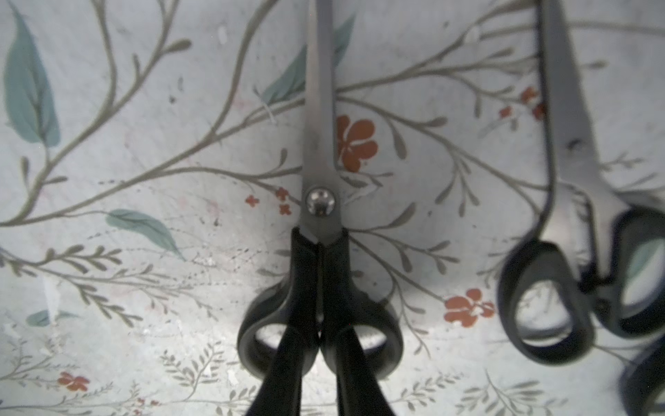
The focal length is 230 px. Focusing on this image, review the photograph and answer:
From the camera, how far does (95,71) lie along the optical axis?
0.062 metres

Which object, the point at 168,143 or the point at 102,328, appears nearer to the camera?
the point at 168,143

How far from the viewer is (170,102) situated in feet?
0.212

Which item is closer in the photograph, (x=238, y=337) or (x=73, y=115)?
(x=73, y=115)

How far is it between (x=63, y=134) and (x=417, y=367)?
0.490 feet

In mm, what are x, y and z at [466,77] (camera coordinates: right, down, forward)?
(38, -31, 61)

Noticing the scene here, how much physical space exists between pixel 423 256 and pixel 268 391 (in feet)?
0.200

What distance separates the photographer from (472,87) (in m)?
0.062

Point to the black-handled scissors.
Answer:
[320,162]

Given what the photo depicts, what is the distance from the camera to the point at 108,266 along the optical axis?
0.086 meters

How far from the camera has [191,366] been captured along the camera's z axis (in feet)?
0.344

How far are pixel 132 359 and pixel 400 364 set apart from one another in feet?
0.388

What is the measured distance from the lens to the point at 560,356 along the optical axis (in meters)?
0.090

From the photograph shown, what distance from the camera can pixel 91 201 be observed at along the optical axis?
3.00 inches

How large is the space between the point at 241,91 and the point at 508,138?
0.077 meters

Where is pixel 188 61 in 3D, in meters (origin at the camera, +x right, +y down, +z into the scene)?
(-0.035, -0.035, 0.061)

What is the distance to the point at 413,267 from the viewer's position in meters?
0.083
